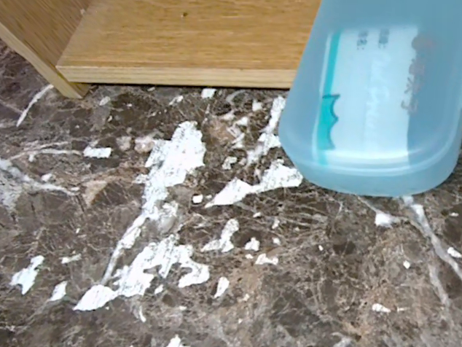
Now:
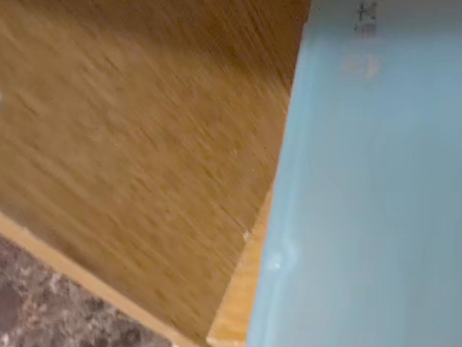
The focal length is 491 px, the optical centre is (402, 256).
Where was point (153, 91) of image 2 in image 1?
out of view
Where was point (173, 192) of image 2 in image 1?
out of view
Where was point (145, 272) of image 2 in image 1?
[9, 9]
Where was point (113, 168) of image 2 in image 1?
out of view
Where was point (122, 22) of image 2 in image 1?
out of view
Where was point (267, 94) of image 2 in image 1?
out of view
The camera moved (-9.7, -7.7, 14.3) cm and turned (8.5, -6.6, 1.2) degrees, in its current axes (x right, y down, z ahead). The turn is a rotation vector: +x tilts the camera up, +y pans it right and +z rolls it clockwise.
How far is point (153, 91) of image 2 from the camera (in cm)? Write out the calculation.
Match in image 1: out of view, so can't triangulate
Estimated depth ≈ 13.7 cm
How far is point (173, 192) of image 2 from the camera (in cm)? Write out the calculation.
Match in image 1: out of view, so can't triangulate
Estimated depth ≈ 14.6 cm
